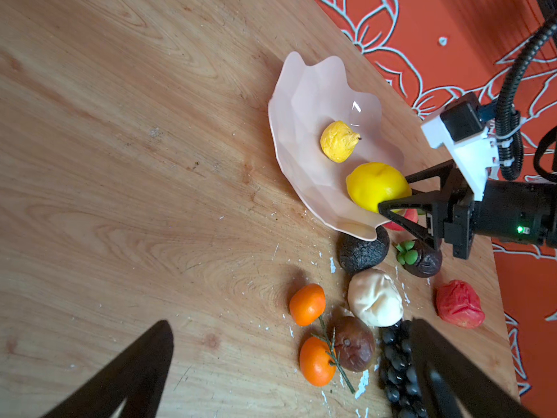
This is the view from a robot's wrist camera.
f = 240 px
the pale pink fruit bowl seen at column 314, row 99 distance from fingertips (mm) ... 332
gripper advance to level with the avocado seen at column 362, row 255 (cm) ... 19
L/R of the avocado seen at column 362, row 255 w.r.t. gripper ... right
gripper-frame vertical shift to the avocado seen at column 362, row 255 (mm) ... down by 120
